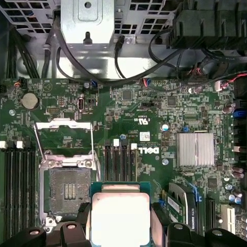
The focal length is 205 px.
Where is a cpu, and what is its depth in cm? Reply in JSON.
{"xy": [119, 213], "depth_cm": 14.7}
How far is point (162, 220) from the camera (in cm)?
12.2
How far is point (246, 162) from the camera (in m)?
0.239
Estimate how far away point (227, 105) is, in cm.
26.4
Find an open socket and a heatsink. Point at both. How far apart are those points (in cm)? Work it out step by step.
Open socket: at (67, 191), depth ~ 25.5 cm
Heatsink: at (196, 149), depth ~ 25.6 cm
Difference across the image ~ 16.9 cm
Depth difference = 25.6 - 25.5 = 0.1 cm
Straight-line distance = sqrt(difference across the image**2 + depth difference**2) = sqrt(16.9**2 + 0.1**2) = 16.9 cm
